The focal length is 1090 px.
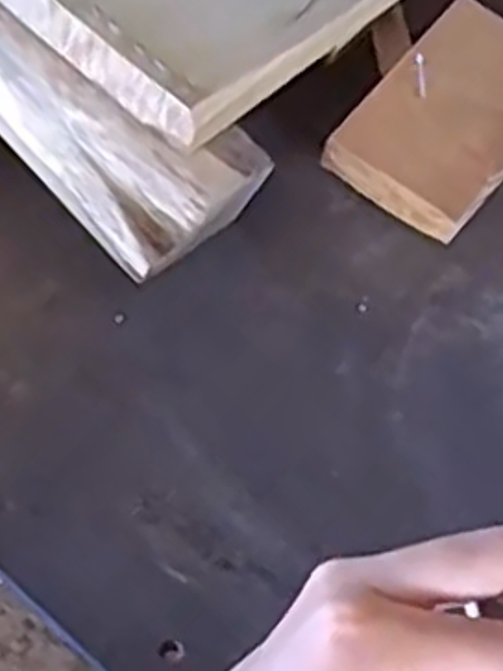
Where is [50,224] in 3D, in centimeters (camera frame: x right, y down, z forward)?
(-8.4, -4.6, 45.4)

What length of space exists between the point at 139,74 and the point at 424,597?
22.8 centimetres

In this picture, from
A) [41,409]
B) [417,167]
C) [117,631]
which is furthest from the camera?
[417,167]

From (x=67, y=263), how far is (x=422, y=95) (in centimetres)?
16.9

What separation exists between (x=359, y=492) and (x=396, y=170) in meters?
0.143

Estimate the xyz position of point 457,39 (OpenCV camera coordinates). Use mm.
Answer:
(93, -134, 494)

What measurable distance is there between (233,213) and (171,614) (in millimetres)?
171

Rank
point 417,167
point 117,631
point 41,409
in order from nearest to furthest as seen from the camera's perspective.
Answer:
point 117,631, point 41,409, point 417,167

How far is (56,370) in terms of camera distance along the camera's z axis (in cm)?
42.2

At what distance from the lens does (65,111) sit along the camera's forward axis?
427 mm

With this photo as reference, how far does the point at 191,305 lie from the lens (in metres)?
0.437

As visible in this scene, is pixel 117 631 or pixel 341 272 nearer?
pixel 117 631

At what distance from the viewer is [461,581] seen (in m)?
0.288

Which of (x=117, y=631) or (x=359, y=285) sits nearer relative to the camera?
(x=117, y=631)

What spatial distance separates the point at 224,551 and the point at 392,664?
0.118 m

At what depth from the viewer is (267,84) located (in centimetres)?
44.2

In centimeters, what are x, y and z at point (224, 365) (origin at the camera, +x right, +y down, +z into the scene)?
(-1.1, 1.2, 42.4)

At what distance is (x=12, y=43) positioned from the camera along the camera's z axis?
42.9 centimetres

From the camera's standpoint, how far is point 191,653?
36.9 cm

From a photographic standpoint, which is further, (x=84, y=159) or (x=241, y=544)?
(x=84, y=159)

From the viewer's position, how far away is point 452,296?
44.8 cm

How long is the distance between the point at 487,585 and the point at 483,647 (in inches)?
0.64

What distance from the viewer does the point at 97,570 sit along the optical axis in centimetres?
38.2
